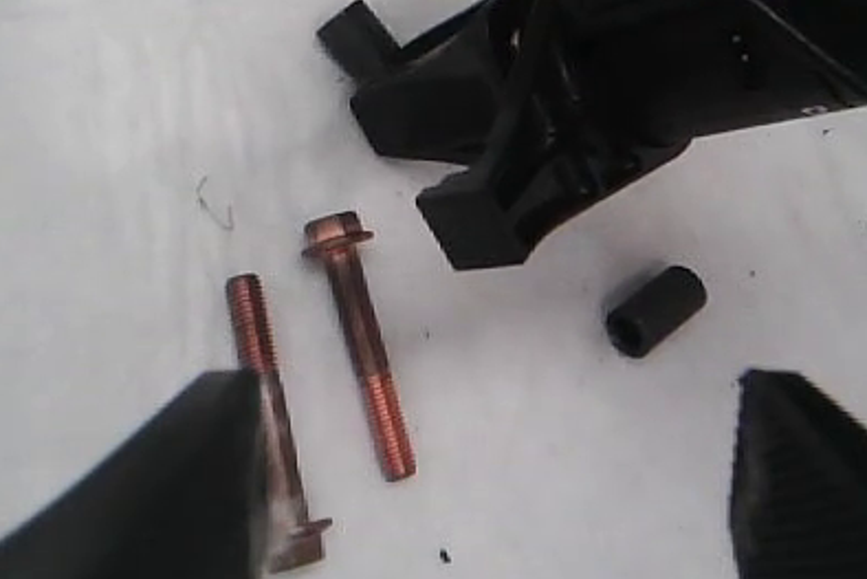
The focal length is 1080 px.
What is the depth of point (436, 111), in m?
0.280
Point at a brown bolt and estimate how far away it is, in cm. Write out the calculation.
Location: (335, 234)
Endpoints: (332, 216), (381, 468)
Size in pixels = sqrt((381 - 332)^2 + (468 - 216)^2) = 257 px
Physical size ≈ 7.1 cm
Distance from the camera = focal length * physical size / size in pixels = 1080 * 7.1 / 257 = 29.8 cm
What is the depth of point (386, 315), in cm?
31.6
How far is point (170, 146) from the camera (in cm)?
29.7
